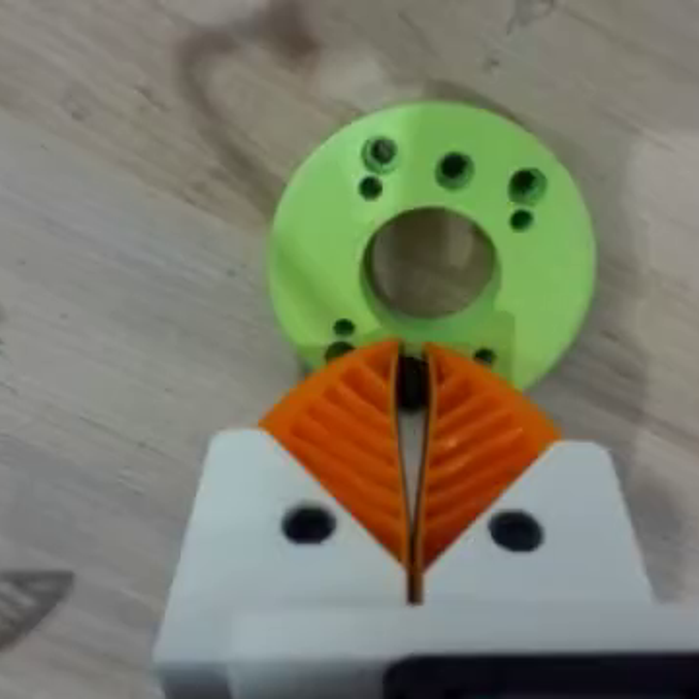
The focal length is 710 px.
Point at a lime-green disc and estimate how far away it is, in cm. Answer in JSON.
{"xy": [428, 154], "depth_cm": 18.0}
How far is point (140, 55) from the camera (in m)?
0.19
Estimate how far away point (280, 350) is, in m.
0.22
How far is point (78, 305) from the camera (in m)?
0.22
